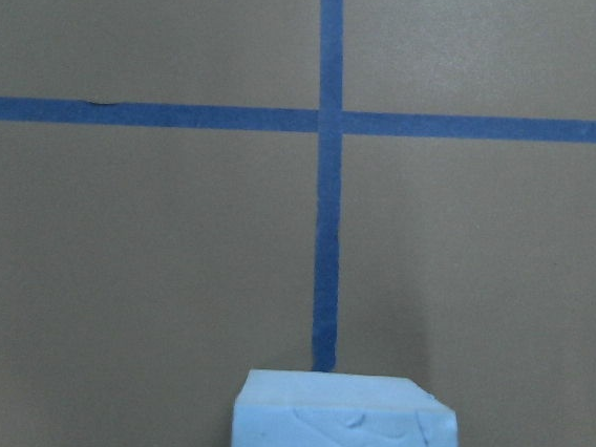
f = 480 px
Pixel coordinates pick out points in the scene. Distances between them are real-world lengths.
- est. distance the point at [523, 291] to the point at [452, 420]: 0.083 m
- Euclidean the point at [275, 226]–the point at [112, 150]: 0.072 m
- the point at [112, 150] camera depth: 0.197 m
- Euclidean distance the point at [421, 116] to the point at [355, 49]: 0.040 m
